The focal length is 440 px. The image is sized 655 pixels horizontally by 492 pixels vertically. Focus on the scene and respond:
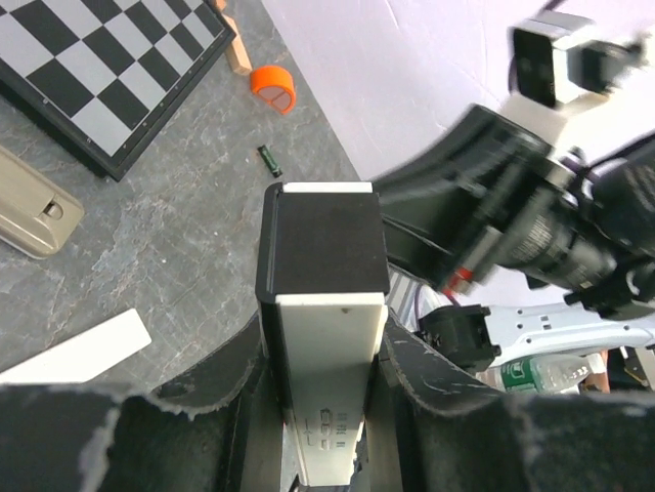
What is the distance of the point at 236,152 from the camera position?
0.501 m

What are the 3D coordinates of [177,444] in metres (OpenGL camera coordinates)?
(-0.016, -0.021, -0.046)

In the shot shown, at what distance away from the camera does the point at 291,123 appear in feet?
2.080

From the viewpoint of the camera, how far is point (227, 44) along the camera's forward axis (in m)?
0.531

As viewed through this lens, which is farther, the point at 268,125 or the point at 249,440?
the point at 268,125

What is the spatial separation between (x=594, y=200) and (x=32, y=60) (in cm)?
38.3

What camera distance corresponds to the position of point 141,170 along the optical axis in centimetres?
37.7

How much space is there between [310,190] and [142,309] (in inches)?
11.15

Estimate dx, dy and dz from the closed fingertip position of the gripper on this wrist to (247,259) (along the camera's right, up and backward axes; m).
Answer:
(-0.081, 0.005, -0.299)

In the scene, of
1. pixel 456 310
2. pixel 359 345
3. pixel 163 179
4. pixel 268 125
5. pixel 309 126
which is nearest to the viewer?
pixel 359 345

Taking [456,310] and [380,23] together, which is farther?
[380,23]

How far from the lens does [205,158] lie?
45.3 cm

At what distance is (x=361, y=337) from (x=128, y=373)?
272mm

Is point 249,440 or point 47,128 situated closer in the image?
point 249,440

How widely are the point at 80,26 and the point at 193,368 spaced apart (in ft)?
1.220

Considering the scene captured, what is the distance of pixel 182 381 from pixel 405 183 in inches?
7.38

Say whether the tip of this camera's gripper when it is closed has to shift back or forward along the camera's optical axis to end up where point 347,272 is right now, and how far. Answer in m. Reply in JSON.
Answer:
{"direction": "back", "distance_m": 0.071}

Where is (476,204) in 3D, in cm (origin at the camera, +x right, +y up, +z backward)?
(8.2, 2.3, -24.4)

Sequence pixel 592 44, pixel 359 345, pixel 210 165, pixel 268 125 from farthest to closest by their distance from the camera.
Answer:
pixel 268 125, pixel 210 165, pixel 592 44, pixel 359 345

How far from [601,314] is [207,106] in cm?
42.5

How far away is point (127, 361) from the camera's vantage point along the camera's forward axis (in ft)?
1.003

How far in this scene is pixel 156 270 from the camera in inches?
13.92

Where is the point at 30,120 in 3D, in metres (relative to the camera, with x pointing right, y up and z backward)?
(-0.209, 0.088, -0.310)

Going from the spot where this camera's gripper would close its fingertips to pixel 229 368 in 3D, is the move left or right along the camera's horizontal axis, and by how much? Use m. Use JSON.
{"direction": "left", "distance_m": 0.018}

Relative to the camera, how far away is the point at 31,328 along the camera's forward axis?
0.865ft

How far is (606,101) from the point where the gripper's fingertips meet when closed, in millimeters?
193

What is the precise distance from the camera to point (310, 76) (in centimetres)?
75.8
